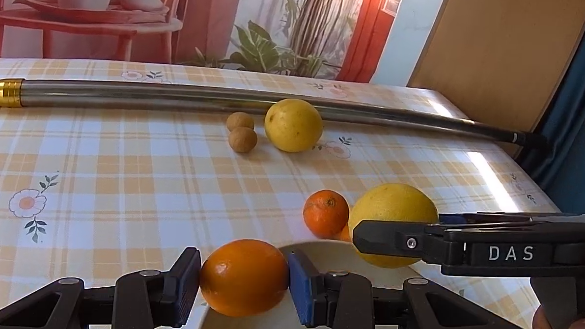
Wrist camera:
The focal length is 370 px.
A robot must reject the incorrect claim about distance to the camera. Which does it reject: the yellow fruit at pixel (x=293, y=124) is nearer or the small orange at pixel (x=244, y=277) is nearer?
the yellow fruit is nearer
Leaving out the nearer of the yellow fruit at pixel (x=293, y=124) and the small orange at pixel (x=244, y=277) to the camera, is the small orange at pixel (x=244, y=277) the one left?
no
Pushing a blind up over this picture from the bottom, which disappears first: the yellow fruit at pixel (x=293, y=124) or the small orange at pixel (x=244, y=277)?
the small orange
